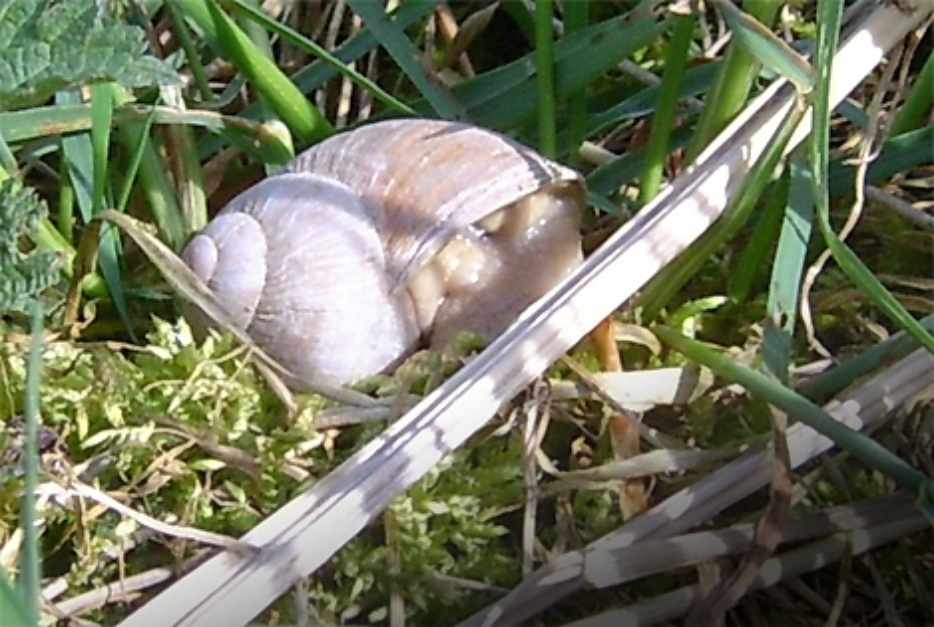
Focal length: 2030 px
Q1. Guess the length of the snail shell at (391,243).
A. 1.1 in B. 1.7 in
A1. B. 1.7 in

